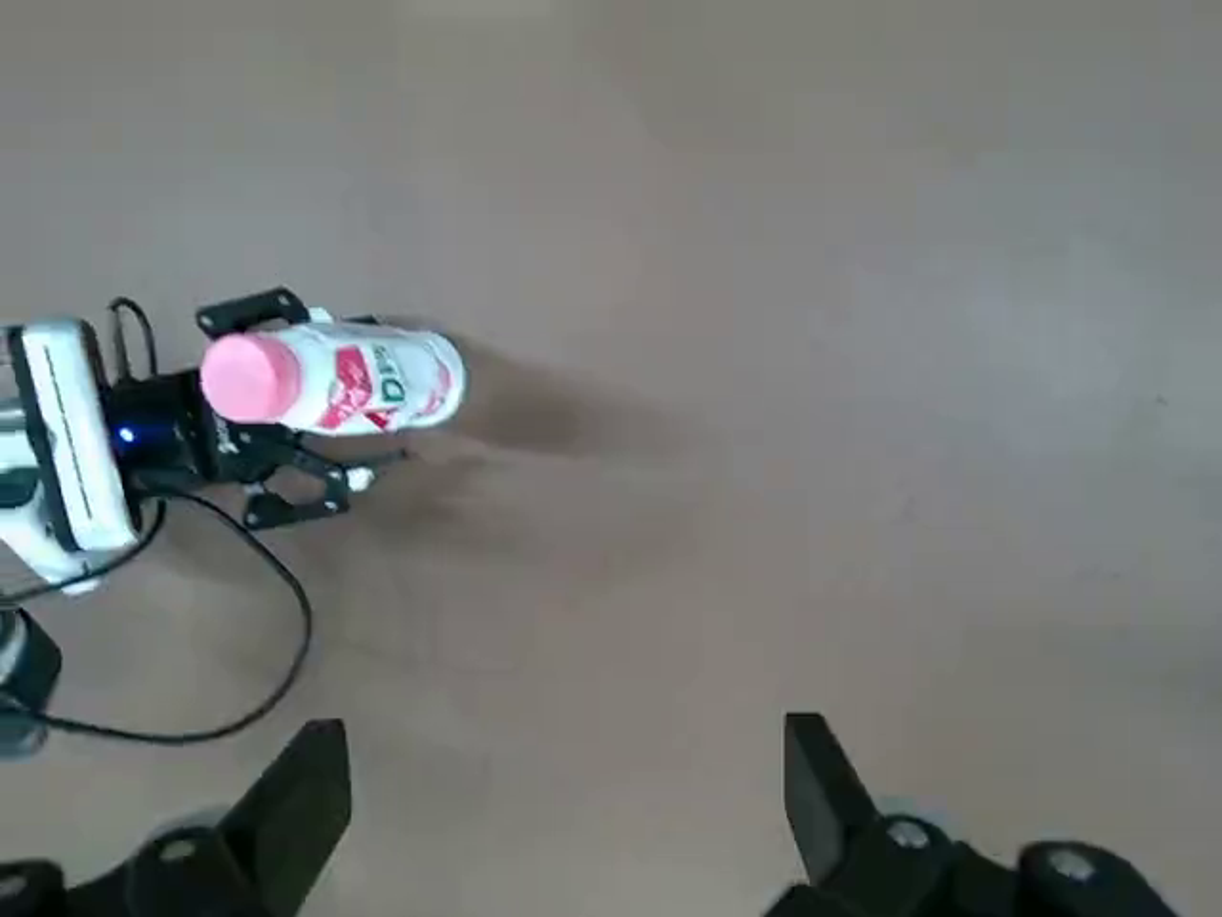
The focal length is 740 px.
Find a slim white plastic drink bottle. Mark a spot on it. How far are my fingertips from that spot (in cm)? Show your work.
Where the fingertips would meet: at (573, 721), depth ≈ 15.6 cm
Slim white plastic drink bottle: at (319, 377), depth ≈ 34.5 cm
Forward = object depth − fingertip depth = 34.5 − 15.6 = 18.9 cm
Right of the fingertips ≈ -12.9 cm
Down from the fingertips ≈ -9.4 cm
Distance = √(forward² + right² + down²) = √(18.9² + (-12.9)² + (-9.4)²) = 24.7 cm
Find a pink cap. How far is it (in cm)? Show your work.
Position in the image: (249, 371)
Edges: (201, 378), (300, 378)
Span in pixels = 300 − 201 = 99 px
Actual span ≈ 4.4 cm
Distance from the camera = focal length × actual span ÷ span in pixels = 740 × 4.4 ÷ 99 = 32.9 cm
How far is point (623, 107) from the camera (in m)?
0.48
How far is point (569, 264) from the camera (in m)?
0.50
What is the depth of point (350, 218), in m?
0.53
